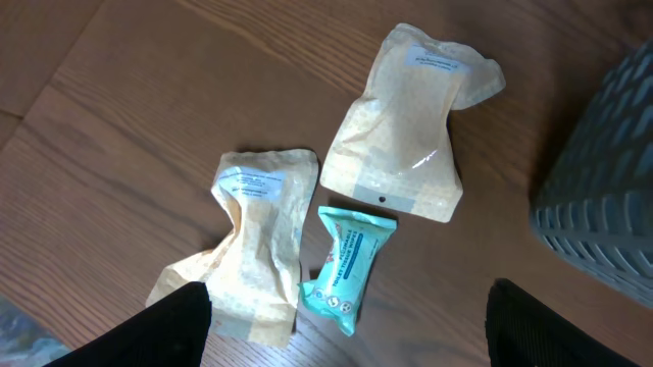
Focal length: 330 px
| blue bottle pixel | Not in the image. |
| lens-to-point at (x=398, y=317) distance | 37.2 cm. |
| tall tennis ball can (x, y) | Not found. |
